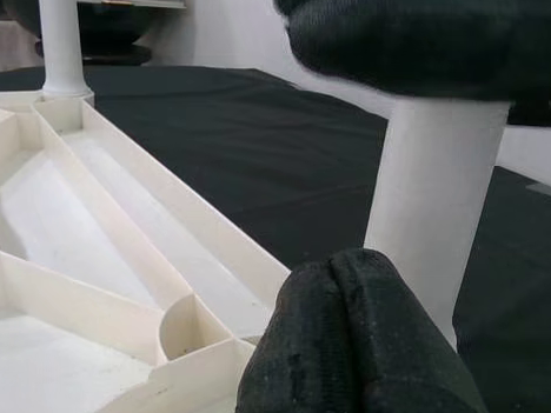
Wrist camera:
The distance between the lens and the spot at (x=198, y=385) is 17.5 cm.
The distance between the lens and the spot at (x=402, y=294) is 7.4 cm.
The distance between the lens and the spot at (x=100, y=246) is 28.9 cm.
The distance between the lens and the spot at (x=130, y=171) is 40.6 cm.
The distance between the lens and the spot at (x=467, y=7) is 10.0 cm.
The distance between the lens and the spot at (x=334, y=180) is 49.4 cm.
